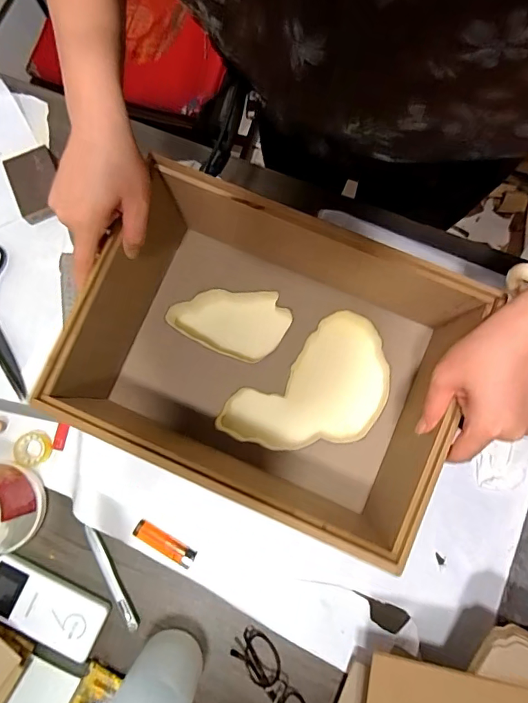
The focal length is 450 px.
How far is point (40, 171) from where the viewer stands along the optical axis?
63.6 centimetres

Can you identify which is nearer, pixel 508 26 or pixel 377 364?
pixel 508 26

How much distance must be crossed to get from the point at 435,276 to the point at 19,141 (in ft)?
2.085

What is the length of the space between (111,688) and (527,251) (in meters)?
1.372

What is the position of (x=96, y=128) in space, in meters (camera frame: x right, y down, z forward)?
(-0.129, -0.172, 0.345)

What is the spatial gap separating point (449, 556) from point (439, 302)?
0.314m

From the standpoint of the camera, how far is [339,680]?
1.724 ft

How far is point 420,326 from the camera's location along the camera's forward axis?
0.513 meters

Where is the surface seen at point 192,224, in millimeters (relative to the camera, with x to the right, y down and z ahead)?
(-79, -141, 492)

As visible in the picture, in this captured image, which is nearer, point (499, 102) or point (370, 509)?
point (499, 102)

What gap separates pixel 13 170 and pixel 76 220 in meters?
0.372

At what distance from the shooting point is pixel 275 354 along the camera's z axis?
0.525 meters

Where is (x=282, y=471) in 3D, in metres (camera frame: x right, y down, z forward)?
(0.021, 0.137, 0.511)

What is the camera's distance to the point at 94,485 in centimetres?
55.2

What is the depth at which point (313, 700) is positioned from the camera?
52.6 centimetres

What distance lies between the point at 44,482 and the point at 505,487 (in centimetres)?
57.8

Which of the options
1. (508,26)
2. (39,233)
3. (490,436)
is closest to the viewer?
(508,26)

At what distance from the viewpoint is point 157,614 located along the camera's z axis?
0.548 meters

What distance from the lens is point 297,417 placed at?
0.530 m

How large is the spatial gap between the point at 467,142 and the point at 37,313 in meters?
0.554

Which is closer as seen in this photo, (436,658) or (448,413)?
(448,413)

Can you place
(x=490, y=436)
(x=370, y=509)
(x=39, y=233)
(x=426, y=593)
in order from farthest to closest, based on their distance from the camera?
(x=39, y=233) → (x=426, y=593) → (x=370, y=509) → (x=490, y=436)

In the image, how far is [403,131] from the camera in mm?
278
